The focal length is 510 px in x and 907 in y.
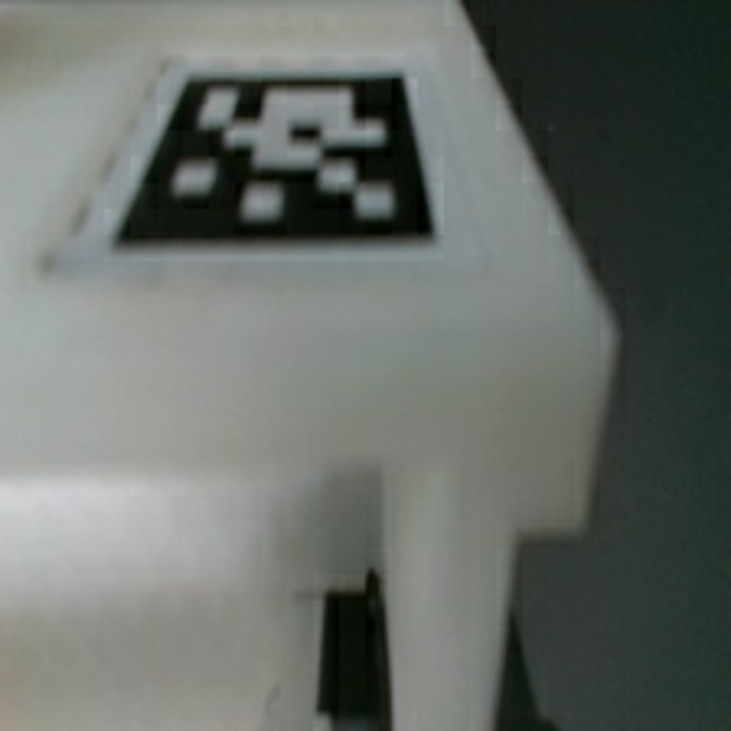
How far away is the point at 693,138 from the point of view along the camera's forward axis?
13.5 centimetres

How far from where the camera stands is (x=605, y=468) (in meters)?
0.161

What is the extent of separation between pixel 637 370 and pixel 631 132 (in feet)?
0.134

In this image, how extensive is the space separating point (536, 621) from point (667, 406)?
57 millimetres

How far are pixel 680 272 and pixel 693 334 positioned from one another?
0.042 ft

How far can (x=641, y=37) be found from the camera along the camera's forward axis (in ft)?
0.421

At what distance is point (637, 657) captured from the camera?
0.182 metres

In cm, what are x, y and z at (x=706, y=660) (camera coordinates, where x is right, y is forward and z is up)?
(11.9, 18.3, -6.0)

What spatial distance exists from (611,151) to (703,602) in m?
0.101

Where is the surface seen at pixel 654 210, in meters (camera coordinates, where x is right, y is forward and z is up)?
(0.077, 0.140, 0.023)

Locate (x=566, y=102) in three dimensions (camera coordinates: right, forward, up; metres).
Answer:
(0.050, 0.132, 0.037)

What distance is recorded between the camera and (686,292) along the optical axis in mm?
146

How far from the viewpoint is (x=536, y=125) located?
0.133 meters

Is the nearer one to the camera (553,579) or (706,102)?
(706,102)

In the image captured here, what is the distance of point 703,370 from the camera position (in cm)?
15.3

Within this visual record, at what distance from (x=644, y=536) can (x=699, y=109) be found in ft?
0.253

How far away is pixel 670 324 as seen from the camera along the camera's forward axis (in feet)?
0.488

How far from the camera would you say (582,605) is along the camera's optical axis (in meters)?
0.175

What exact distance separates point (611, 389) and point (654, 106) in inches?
1.84

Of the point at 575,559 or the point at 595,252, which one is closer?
the point at 595,252

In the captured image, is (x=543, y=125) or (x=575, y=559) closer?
(x=543, y=125)
